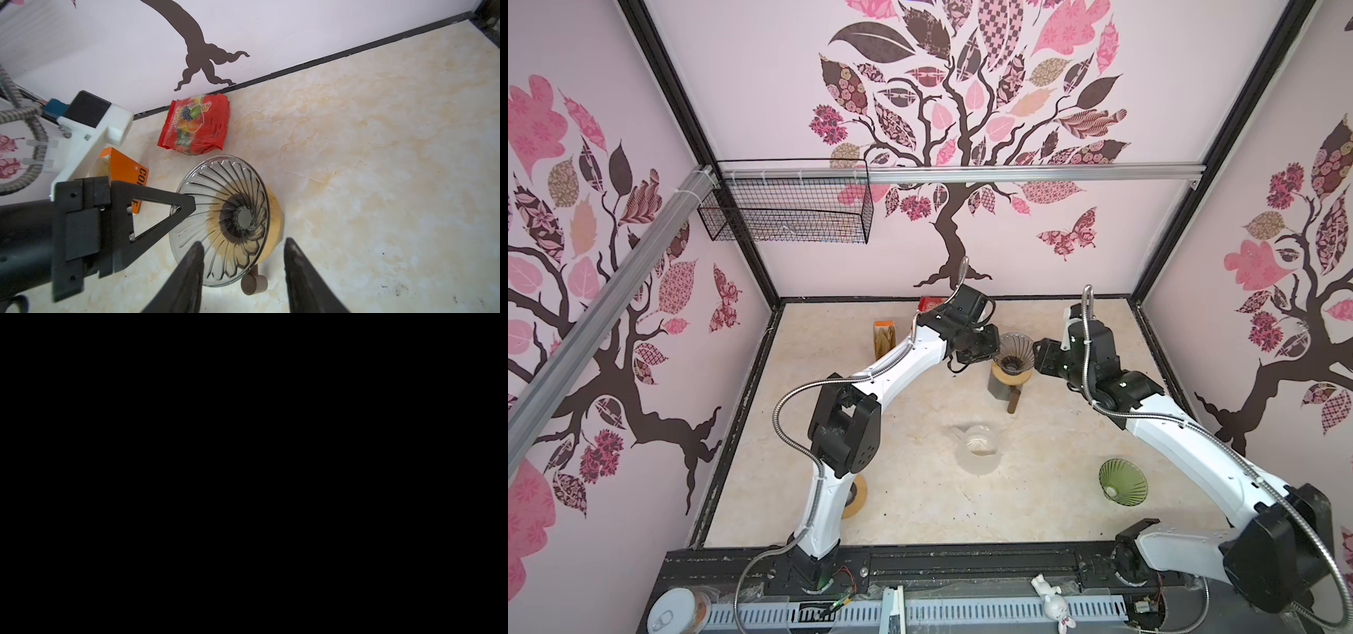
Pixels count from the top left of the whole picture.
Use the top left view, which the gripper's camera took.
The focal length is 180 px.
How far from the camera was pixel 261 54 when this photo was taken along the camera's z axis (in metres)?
0.457

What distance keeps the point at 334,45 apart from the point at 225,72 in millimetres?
286

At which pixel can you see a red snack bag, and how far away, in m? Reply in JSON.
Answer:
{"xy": [197, 124], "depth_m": 0.420}

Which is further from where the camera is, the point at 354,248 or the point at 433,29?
the point at 433,29

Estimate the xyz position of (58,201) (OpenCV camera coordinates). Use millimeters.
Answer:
(-115, 31, 109)

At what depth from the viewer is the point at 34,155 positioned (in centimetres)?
13.3

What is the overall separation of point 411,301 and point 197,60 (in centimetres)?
57.8

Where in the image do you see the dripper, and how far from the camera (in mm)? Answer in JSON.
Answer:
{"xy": [221, 217], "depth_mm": 218}

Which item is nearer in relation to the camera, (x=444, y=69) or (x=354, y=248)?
(x=354, y=248)

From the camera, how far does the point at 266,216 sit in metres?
0.154

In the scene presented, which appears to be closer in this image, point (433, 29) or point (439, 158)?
point (439, 158)

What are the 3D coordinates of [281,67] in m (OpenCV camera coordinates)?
(0.107, -0.207, 0.476)

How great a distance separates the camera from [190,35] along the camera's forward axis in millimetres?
430

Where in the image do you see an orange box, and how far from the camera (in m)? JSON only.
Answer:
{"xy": [127, 174], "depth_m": 0.406}

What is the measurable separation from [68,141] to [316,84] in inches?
16.68

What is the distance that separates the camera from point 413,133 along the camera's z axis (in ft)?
0.947

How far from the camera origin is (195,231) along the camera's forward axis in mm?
194

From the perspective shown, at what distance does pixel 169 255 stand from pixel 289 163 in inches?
11.44

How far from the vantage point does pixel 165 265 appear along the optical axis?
1.121ft

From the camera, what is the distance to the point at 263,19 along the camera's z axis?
0.399 m
